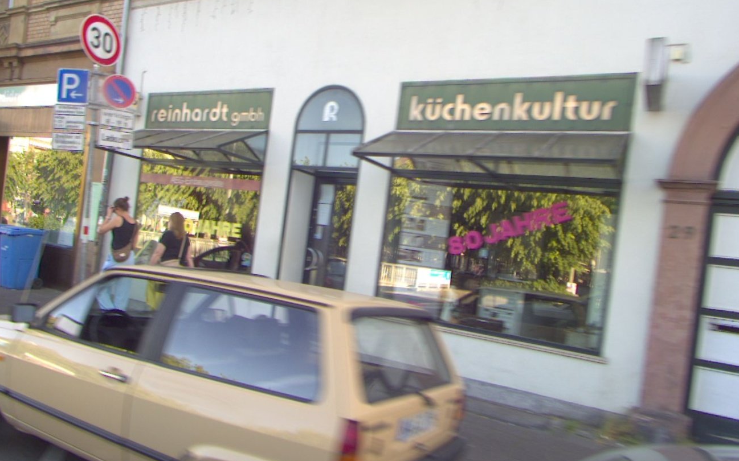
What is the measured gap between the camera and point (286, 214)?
7.88 meters

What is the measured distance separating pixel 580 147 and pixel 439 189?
211 centimetres

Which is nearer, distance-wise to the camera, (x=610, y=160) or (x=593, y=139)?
(x=610, y=160)

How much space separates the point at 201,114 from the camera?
348 inches

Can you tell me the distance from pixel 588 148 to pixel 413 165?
231cm

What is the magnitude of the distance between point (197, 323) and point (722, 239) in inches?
198

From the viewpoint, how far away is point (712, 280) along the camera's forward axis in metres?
5.63

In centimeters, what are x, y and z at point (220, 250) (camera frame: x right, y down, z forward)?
(-292, 38, 1085)

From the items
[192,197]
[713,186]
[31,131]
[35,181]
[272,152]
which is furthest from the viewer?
[35,181]

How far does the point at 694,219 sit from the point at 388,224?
11.0 ft

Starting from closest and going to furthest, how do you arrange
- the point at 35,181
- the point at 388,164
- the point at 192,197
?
1. the point at 388,164
2. the point at 192,197
3. the point at 35,181

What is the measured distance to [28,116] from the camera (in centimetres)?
1104

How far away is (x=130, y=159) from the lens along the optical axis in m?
9.58

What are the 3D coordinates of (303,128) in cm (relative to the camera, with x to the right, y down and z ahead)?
(-92, -135, 786)

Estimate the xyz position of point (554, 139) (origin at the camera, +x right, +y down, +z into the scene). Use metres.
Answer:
(1.87, -0.88, 5.86)

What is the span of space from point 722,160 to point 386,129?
3.65m

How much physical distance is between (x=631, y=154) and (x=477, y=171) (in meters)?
1.87

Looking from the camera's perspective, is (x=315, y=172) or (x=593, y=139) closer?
(x=593, y=139)

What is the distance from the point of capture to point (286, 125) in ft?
26.4

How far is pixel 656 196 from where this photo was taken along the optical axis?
5762 millimetres

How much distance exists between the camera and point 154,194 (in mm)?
9734

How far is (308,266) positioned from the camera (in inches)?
329

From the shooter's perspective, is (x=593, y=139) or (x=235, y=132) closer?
(x=593, y=139)
